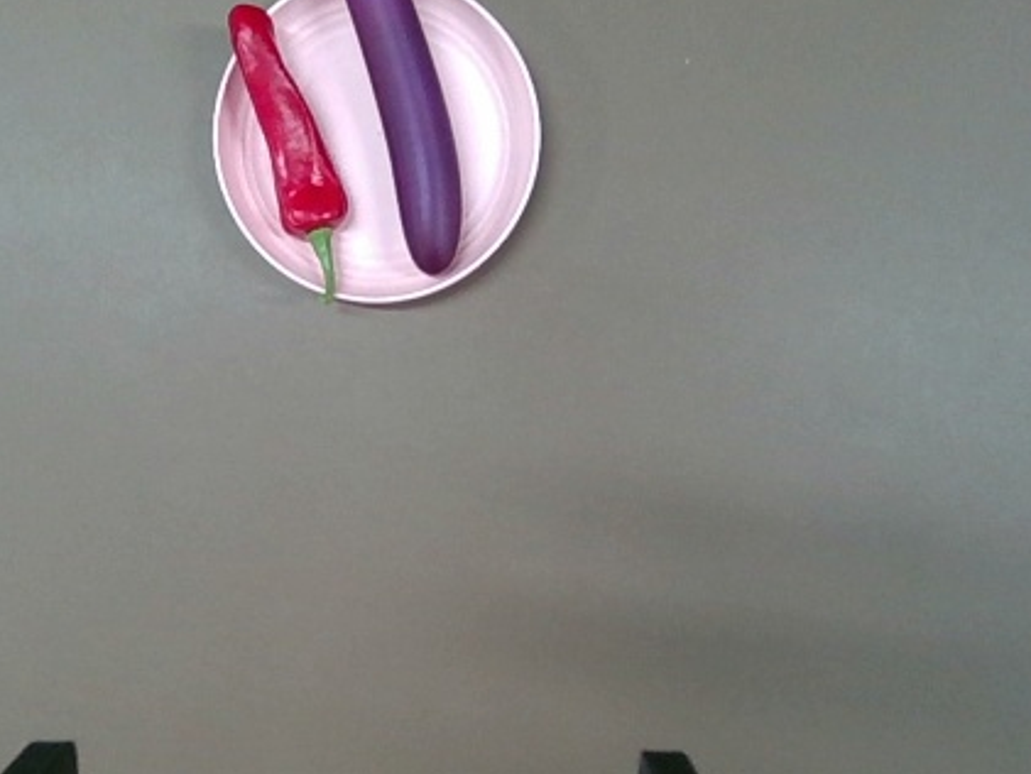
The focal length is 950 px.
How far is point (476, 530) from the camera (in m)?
0.623
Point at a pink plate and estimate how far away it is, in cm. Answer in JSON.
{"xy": [486, 79], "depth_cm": 58.3}
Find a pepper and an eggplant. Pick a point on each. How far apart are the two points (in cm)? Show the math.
Pepper: pixel (309, 192), depth ≈ 56.5 cm
Eggplant: pixel (407, 94), depth ≈ 55.0 cm
Gap in the image plane ≈ 7.9 cm
Depth gap = 56.5 - 55.0 = 1.5 cm
Distance = √(gap in the image plane² + depth gap²) = √(7.9² + 1.5²) = 8.0 cm
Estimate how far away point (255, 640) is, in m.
0.633
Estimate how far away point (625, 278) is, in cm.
60.6
